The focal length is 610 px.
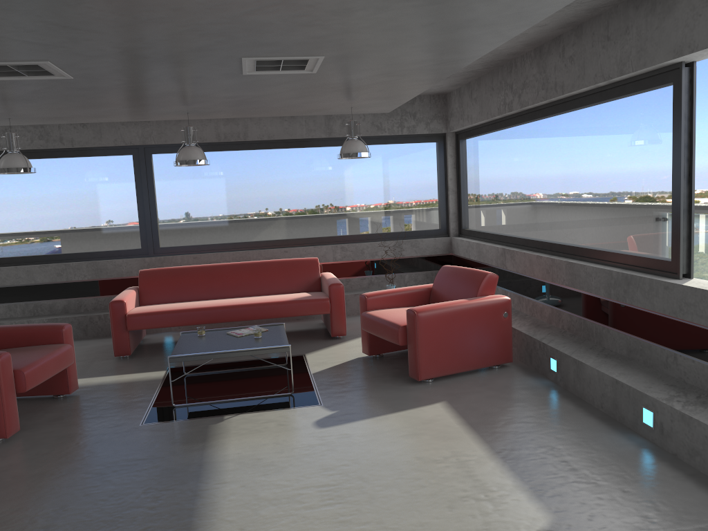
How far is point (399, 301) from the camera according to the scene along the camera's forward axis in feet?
20.7

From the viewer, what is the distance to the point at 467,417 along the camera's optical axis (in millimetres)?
4537

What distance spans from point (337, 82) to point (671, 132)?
265 centimetres

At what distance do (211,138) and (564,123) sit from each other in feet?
15.0

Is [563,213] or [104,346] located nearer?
[563,213]

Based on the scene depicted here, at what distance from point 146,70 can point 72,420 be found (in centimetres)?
281

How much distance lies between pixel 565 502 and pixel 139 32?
345 centimetres

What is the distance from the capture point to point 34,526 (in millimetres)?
3321

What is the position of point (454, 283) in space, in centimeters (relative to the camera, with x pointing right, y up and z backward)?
(100, -17, -608)

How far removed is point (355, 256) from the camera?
8710 millimetres

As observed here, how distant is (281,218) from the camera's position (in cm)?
863

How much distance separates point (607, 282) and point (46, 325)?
4.83 meters

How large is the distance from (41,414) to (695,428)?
4.85 metres

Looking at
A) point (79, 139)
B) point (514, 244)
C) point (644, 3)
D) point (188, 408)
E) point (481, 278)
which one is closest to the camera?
point (644, 3)

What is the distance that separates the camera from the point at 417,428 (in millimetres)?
4391

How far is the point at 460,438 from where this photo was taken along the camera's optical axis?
417 cm

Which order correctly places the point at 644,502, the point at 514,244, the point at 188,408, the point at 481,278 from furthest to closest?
the point at 514,244 → the point at 481,278 → the point at 188,408 → the point at 644,502

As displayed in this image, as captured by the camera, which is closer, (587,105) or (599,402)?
(599,402)

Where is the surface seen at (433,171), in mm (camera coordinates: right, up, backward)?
(1161, 1362, -8916)

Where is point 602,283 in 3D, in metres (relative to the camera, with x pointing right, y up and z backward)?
(2.06, -0.15, -5.09)

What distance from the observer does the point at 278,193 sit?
8.59 metres

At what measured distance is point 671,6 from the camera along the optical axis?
405 cm

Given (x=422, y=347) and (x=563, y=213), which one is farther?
(x=563, y=213)
